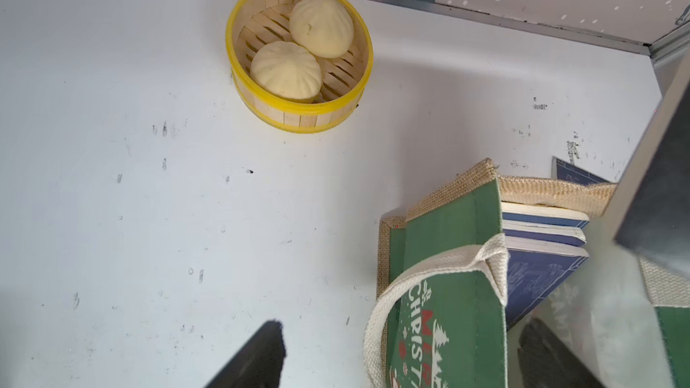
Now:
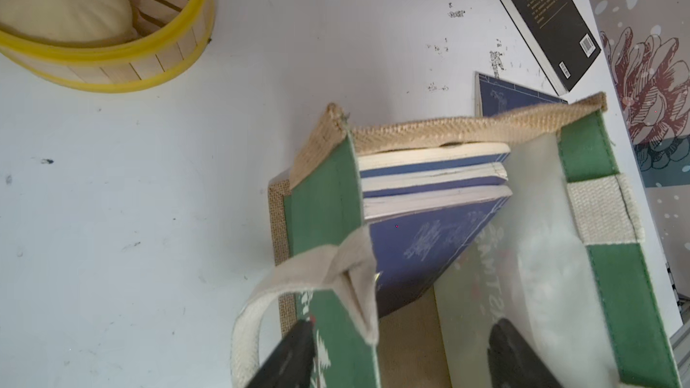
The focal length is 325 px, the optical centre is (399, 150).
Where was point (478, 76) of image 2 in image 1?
[555, 160]
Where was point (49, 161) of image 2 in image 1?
[251, 172]
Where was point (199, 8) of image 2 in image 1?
[364, 85]
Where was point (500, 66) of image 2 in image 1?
[575, 155]
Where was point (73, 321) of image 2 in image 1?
[243, 287]
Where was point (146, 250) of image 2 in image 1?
[294, 248]
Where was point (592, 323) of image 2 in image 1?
[659, 380]
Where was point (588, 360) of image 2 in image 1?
out of view
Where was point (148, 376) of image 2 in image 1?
hidden
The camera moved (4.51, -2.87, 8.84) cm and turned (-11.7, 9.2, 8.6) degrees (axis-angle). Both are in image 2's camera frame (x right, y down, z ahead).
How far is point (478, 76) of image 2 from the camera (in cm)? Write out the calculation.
In image 1: (555, 160)
Lens distortion: small
With the camera's turn undone = (555, 160) rotated by (11.7, -9.2, -8.6) degrees = (492, 76)
Parallax in x = 492 - 478 = 14 px
Pixels from centre = 492 - 399 = 93 px
Depth = (focal length * move right - pixels from centre * move ahead) / parallax = (325 * 4.51 - 93 * 8.84) / 14 = (1465.75 - 822.12) / 14 = 643.63 / 14 = 46.0 cm
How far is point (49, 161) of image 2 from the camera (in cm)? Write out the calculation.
In image 1: (251, 172)
Lens distortion: small
With the camera's turn undone = (251, 172) rotated by (11.7, -9.2, -8.6) degrees = (183, 133)
Parallax in x = 183 - 49 = 134 px
Pixels from centre = 183 - 399 = -216 px
Depth = (focal length * move right - pixels from centre * move ahead) / parallax = (325 * 4.51 - (-216) * 8.84) / 134 = (1465.75 - (-1909.44)) / 134 = 3375.19 / 134 = 25.2 cm
